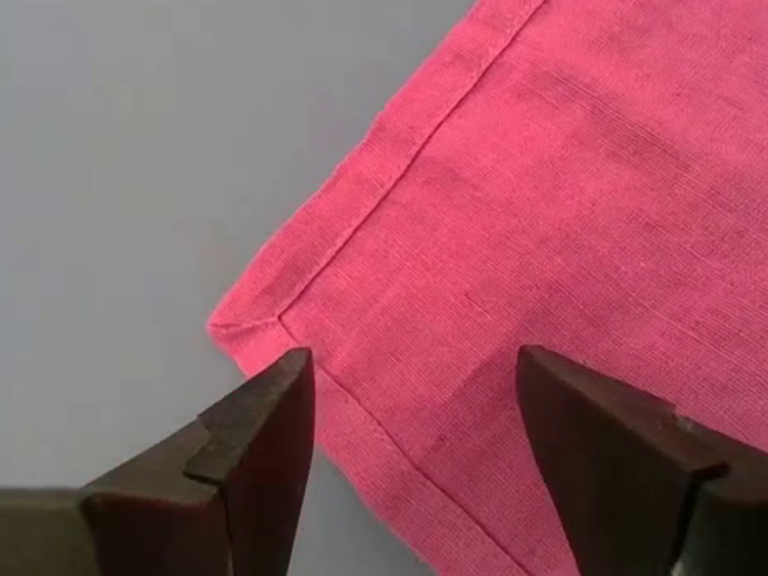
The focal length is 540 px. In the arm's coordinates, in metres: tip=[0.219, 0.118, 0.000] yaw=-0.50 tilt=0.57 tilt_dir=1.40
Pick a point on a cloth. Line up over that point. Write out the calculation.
Cloth: at (602, 200)
Spot straight below the gripper: (420, 378)
Gap right in the picture ≈ 0.042 m
Gap up in the picture ≈ 0.039 m
Picture right, in the arm's axes = (cos(yaw), sin(yaw)) = (cos(-0.50), sin(-0.50)) = (0.878, -0.479)
Picture up, in the arm's axes = (-sin(yaw), cos(yaw)) = (0.479, 0.878)
Move = gap right × picture right + gap up × picture up = 0.042 × (0.878, -0.479) + 0.039 × (0.479, 0.878) = (0.056, 0.014) m
New position = tip + move = (0.219, 0.118) + (0.056, 0.014) = (0.275, 0.132) m
Length of the move = √(0.056² + 0.014²) = 0.058 m
Lined up already (within 0.02 m)? 0.058 ≥ 0.02, so no
